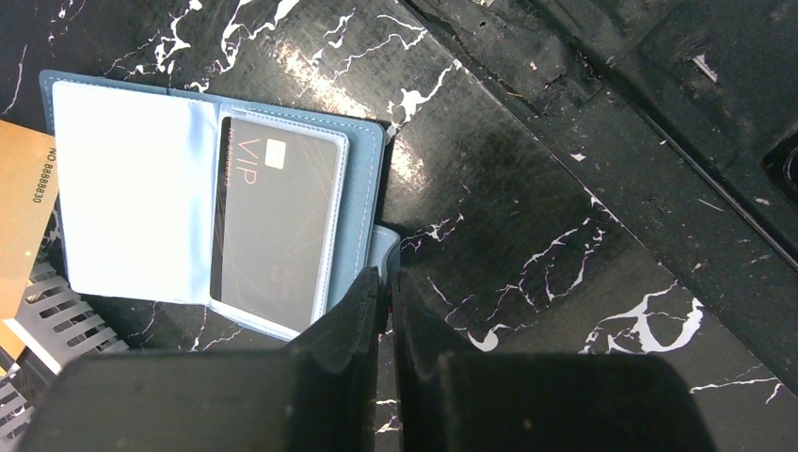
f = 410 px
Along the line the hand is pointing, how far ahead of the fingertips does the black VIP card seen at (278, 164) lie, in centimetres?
4.6
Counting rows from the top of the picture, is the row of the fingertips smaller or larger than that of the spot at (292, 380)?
smaller
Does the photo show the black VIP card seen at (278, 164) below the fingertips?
no
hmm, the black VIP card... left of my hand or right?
left
